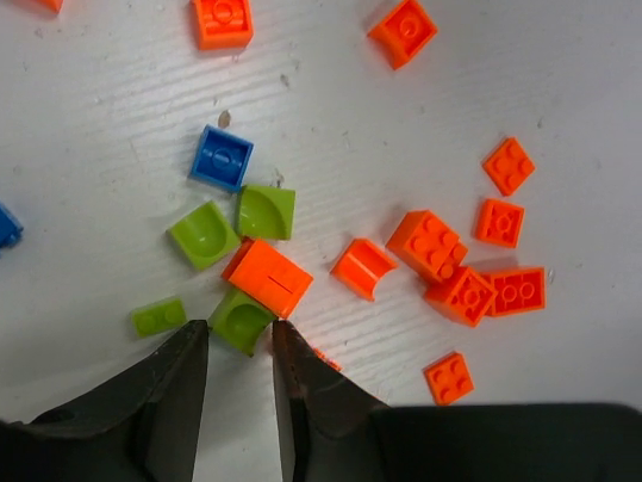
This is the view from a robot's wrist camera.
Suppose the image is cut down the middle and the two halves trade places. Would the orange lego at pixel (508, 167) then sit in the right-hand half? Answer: no
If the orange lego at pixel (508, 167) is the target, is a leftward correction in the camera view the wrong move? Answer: yes
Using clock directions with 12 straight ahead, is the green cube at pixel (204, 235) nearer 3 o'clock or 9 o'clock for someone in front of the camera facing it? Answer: 3 o'clock
